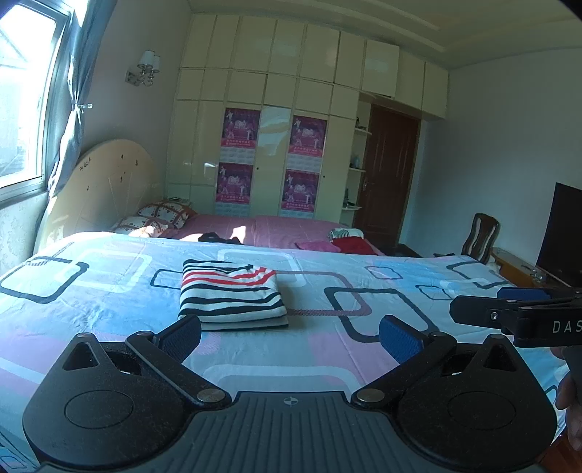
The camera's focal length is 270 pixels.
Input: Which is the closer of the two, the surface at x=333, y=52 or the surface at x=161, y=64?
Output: the surface at x=161, y=64
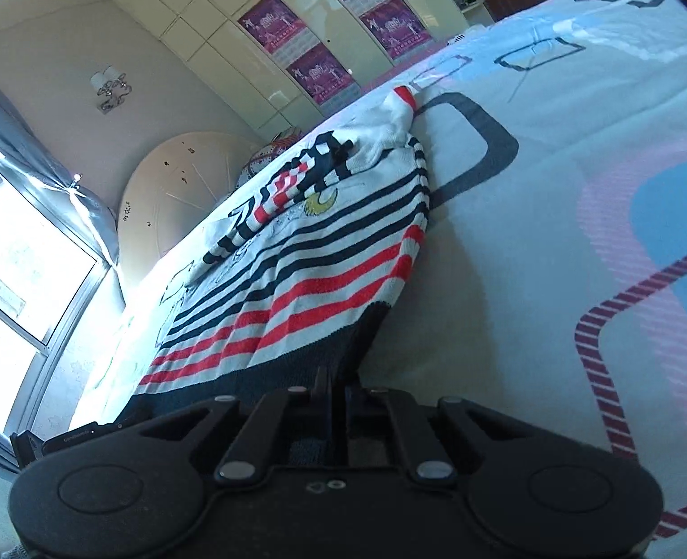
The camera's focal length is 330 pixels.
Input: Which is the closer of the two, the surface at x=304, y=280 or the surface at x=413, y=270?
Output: the surface at x=413, y=270
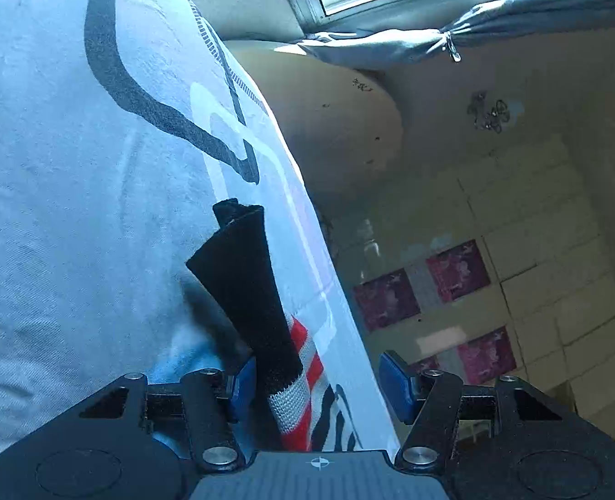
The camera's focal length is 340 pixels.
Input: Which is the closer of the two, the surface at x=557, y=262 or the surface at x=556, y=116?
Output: the surface at x=556, y=116
